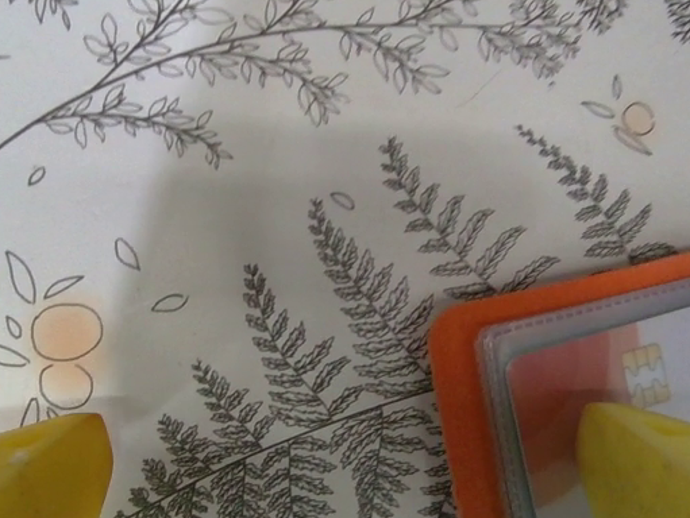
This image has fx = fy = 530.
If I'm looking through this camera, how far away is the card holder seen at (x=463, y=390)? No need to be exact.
102 millimeters from the camera.
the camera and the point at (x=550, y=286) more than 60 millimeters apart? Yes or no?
Yes
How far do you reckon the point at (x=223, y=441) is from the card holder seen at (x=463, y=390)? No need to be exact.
Straight line: 47 millimeters.
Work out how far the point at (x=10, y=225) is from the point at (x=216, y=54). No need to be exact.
My estimate is 51 millimeters.
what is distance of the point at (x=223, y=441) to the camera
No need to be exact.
Somewhere near 102 millimeters.
